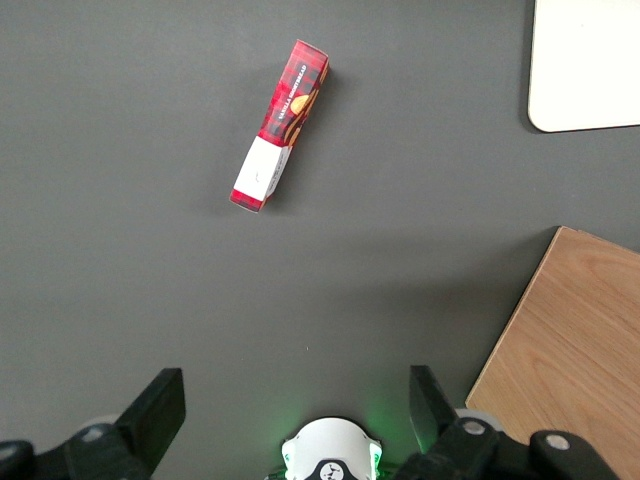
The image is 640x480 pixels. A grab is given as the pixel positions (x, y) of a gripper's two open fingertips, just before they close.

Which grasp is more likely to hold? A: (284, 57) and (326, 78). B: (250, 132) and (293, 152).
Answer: B

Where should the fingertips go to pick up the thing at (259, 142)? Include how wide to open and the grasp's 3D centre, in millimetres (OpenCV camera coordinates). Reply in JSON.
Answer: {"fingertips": [[256, 121], [296, 141]], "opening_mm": 57, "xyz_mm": [-60, -149, 507]}

